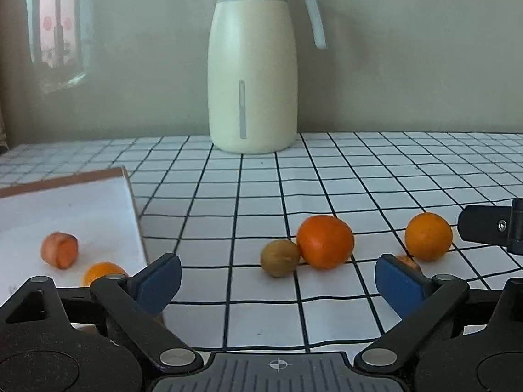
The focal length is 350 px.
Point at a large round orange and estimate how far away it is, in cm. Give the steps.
Location: (326, 240)
Edge pixels: (296, 242), (354, 242)
Span in pixels = 354 - 296 = 58 px
Actual span ≈ 4.2 cm
Depth = focal length × actual span / span in pixels = 350 × 4.2 / 58 = 25.3 cm
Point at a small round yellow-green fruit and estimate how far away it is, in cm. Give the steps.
Location: (280, 255)
Edge pixels: (260, 258), (299, 258)
Span in pixels = 299 - 260 = 39 px
Actual span ≈ 2.8 cm
Depth = focal length × actual span / span in pixels = 350 × 2.8 / 39 = 25.1 cm
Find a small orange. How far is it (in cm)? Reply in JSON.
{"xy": [428, 236], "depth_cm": 24.1}
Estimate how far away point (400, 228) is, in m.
0.300
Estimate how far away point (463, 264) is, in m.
0.243
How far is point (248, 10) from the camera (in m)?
0.420
